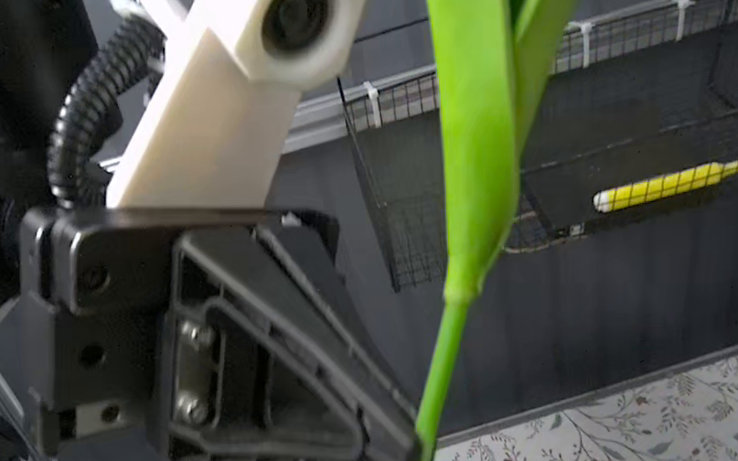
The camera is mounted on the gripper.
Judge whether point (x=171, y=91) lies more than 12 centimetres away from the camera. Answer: yes
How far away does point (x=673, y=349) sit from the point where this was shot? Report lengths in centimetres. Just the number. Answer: 78.0
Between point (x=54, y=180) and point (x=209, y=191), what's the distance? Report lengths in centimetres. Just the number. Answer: 4.5
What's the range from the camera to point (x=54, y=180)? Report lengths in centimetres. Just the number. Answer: 18.1
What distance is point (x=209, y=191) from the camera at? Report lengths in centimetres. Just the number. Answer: 18.2
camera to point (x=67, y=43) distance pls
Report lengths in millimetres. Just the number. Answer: 212
